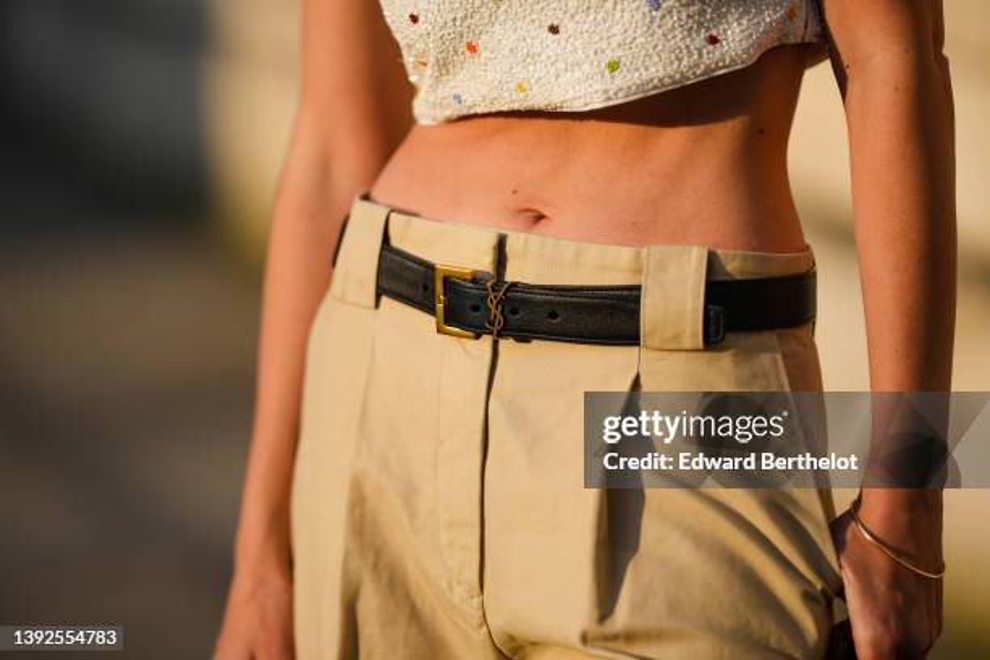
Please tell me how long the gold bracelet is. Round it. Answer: Approx. 2 in
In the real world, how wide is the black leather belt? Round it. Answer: Approx. 1 in
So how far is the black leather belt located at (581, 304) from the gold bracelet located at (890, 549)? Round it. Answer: Approx. 8 in
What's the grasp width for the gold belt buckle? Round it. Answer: Approx. 1 in
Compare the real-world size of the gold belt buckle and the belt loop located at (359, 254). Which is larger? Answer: The belt loop
